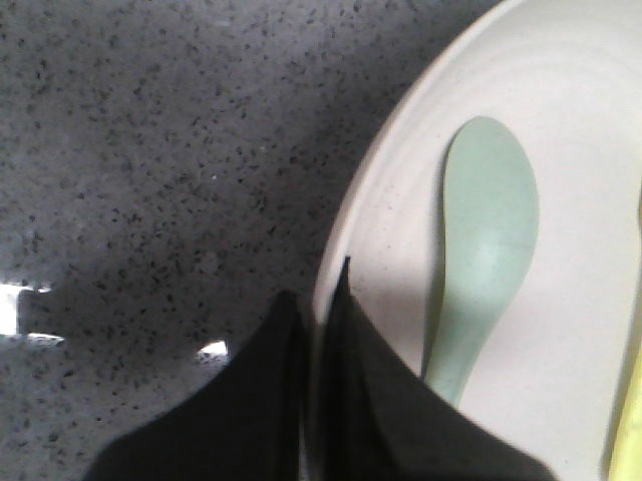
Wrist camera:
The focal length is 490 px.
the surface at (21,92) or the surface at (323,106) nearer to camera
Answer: The surface at (21,92)
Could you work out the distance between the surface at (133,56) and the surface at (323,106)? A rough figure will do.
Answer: ~7 cm
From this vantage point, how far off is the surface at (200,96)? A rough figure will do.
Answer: ~17 cm
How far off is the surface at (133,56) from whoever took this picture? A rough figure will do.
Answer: ~16 cm
